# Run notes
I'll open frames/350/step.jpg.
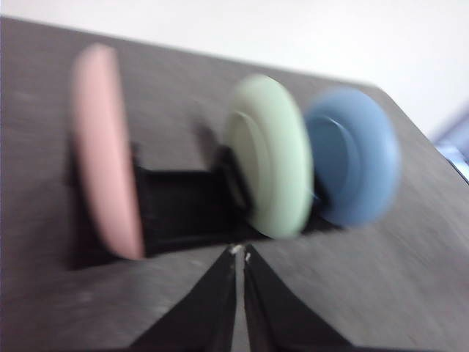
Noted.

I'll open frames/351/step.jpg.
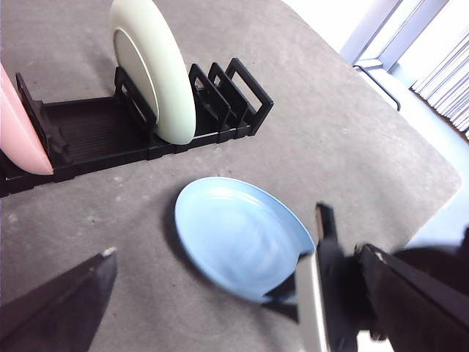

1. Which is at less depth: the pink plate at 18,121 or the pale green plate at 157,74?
pink plate
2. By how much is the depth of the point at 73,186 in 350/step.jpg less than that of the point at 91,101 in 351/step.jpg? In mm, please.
96
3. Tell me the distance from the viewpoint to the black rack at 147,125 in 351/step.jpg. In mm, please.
450
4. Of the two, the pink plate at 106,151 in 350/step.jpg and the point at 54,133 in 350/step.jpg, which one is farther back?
point at 54,133 in 350/step.jpg
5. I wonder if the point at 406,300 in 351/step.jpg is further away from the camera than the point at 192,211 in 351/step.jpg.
No.
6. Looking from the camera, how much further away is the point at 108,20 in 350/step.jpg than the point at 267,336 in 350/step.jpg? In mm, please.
544
